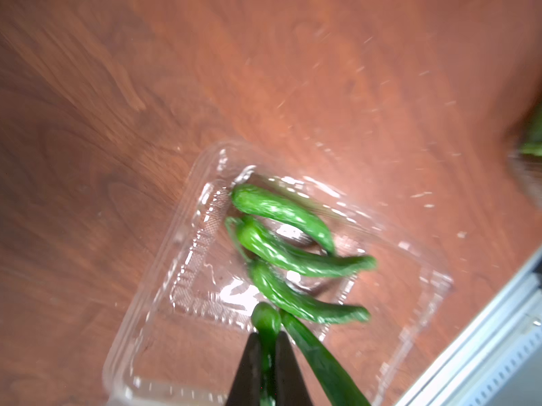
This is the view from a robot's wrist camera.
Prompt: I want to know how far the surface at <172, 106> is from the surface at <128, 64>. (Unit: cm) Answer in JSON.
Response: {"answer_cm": 2.8}

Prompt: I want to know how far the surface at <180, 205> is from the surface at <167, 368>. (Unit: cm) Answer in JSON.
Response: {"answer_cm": 12.1}

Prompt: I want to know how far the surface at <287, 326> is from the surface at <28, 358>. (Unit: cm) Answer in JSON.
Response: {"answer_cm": 17.0}

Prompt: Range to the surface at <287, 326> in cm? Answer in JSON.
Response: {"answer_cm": 12.7}

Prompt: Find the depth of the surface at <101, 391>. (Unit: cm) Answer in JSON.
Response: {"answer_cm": 16.3}

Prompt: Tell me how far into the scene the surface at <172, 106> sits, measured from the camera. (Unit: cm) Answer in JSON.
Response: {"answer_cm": 13.4}

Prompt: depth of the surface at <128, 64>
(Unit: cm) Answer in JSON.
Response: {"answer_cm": 12.4}

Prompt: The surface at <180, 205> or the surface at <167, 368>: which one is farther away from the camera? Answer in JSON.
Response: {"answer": "surface at <167, 368>"}

